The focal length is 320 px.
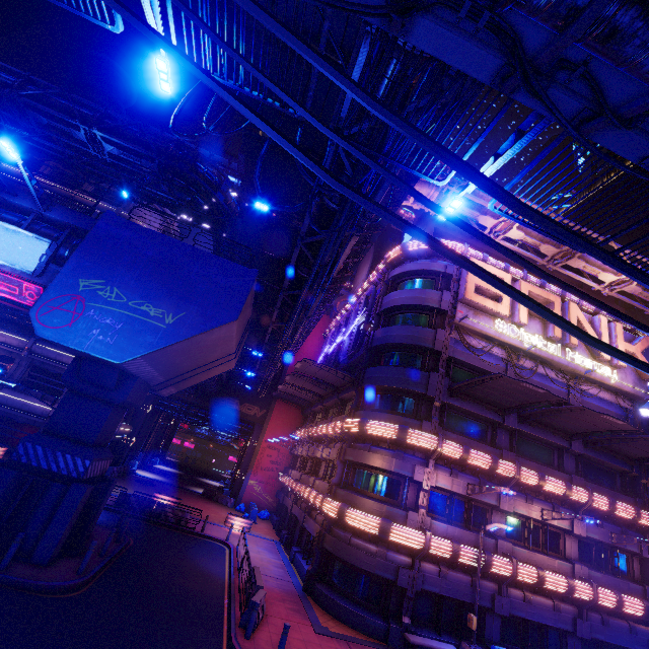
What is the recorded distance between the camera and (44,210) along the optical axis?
14.0 m

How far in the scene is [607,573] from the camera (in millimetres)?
18969

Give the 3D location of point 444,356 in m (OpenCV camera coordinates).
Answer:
(7.51, 2.00, 20.28)

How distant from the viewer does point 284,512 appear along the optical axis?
31250 millimetres

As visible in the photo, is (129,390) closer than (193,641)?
No

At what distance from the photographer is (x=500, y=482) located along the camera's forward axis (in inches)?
739

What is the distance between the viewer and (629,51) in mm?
3906

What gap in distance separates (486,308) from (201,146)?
5201 cm

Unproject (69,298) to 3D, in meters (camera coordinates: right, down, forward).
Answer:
(-10.29, -1.04, 13.09)

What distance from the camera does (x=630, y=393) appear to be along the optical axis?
22.5m

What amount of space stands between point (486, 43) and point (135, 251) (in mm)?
14497

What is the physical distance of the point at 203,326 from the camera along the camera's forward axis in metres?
14.1

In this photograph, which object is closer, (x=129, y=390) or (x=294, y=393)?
(x=129, y=390)

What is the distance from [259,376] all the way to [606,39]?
39.1 meters

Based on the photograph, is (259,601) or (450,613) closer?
(259,601)

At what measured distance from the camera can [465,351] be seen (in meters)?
21.2

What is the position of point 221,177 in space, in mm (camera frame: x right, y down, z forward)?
(-16890, -24046, 53250)

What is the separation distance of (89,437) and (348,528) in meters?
13.5

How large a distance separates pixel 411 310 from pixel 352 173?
47.7 feet

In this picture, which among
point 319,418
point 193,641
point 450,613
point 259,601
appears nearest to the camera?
point 193,641

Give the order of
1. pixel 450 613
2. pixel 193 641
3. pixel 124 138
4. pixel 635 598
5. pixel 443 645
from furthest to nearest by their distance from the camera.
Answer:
1. pixel 124 138
2. pixel 635 598
3. pixel 450 613
4. pixel 443 645
5. pixel 193 641

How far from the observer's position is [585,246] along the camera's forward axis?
1.04 meters

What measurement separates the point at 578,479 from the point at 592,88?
75.8 feet
